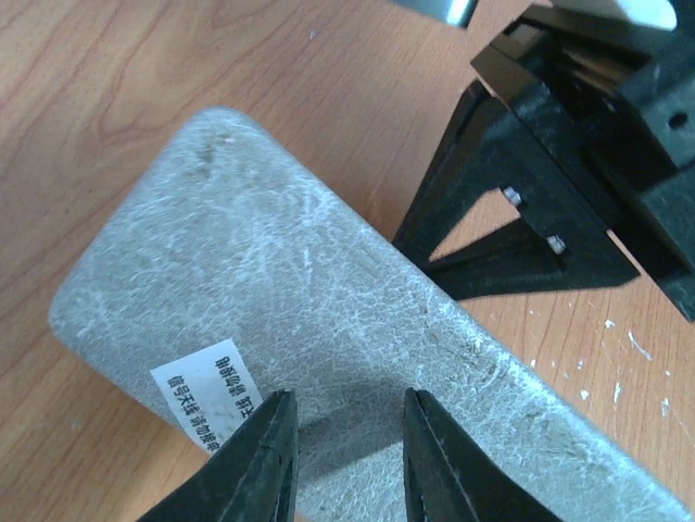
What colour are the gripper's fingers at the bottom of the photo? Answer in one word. Black
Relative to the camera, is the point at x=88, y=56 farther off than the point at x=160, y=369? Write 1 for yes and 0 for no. 1
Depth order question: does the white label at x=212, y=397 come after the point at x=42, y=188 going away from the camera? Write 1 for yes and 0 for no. 0
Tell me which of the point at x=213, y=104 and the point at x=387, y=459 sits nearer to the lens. point at x=387, y=459
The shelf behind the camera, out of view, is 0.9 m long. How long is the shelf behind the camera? It is 0.9 m long.
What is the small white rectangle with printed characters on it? It is a label stuck onto the scratched grey object.
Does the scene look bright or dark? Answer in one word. Bright
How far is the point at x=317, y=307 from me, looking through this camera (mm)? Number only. 97
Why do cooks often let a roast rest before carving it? Resting helps the meat hold on to more of its juices when it is cut.
